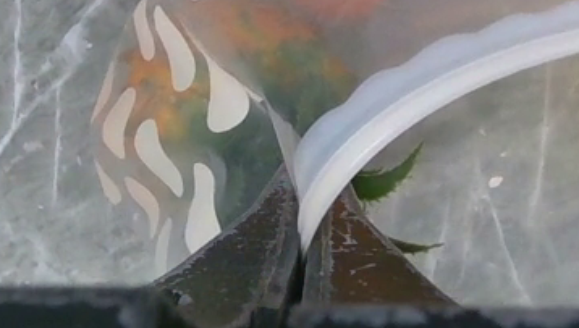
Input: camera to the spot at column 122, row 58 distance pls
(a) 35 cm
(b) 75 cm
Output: a
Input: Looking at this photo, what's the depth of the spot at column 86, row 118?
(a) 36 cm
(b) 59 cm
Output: a
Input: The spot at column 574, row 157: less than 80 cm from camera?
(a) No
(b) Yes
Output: b
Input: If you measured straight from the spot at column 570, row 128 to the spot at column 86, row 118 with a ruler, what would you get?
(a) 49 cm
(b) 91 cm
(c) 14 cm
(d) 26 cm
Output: d
